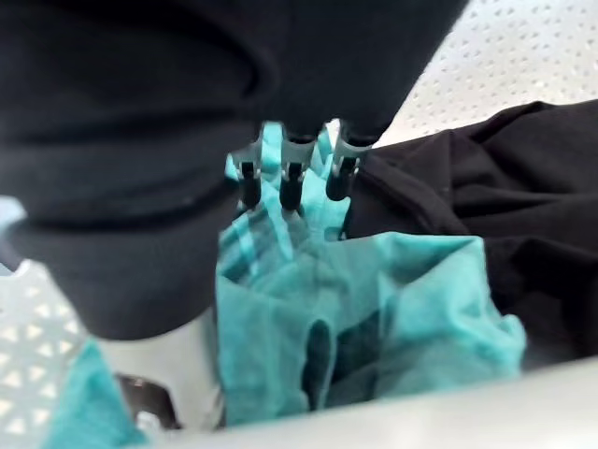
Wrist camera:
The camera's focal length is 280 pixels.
Prompt: By what amount is the surface at column 53, row 347 deeper than the teal cloth near column 373, row 298 in m?
Response: 0.037

Prompt: How far from the surface at column 53, row 347 is the teal cloth near column 373, row 298 in m?
Response: 0.169

Prompt: Looking at this photo, is the surface at column 26, row 83 or the surface at column 561, row 369 farther from where the picture was taken?
Response: surface at column 561, row 369

Prompt: What is the depth value of the surface at column 474, row 73 in m?
Response: 0.278

Prompt: How much farther than the surface at column 310, row 134 is the surface at column 350, row 399 from the camera in m?
Response: 0.023

Prompt: depth of the surface at column 558, row 172
(Unit: m)
Response: 0.169

Prompt: In three-dimensional space, how far apart are the surface at column 558, row 172 and the surface at column 310, row 134 in m?
Response: 0.181

